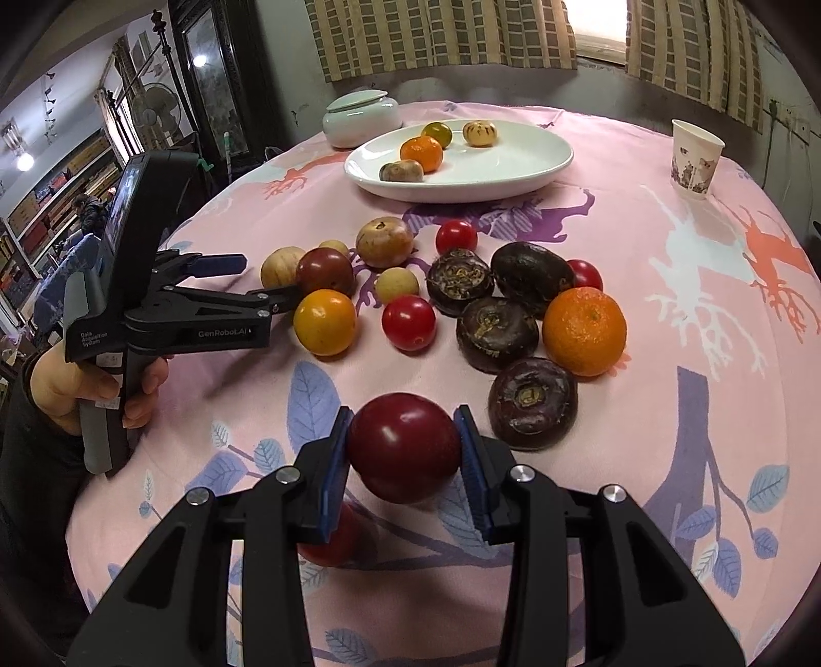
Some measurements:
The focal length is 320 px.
Distance from camera: which is greater, the white plate or the small red tomato @ (x=409, y=318)? -> The white plate.
How wide is the small red tomato @ (x=409, y=318) from the gripper's point of view (centimetres)? A rough figure will do. Write numbers in words. -> Three centimetres.
distance from camera to the dark red tomato @ (x=403, y=440) (centimetres)? A rough figure will do. Write numbers in words. -> Nine centimetres.
